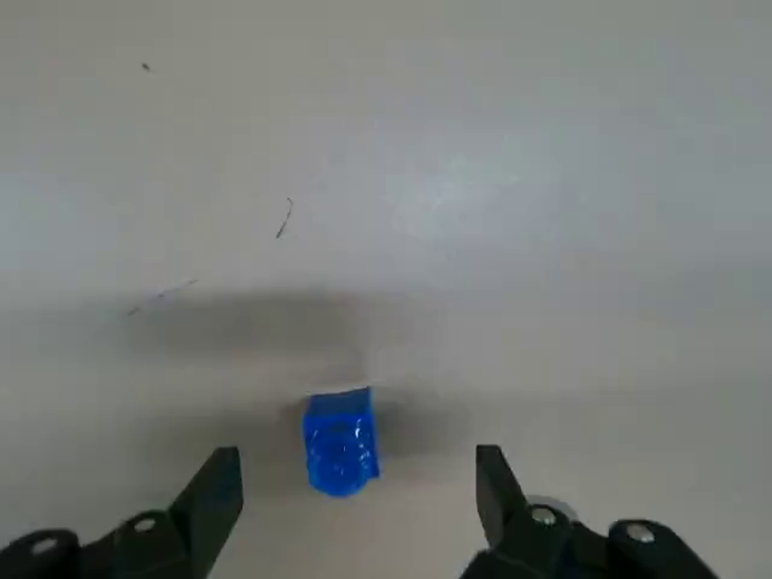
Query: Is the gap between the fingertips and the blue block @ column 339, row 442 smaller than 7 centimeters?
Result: Yes
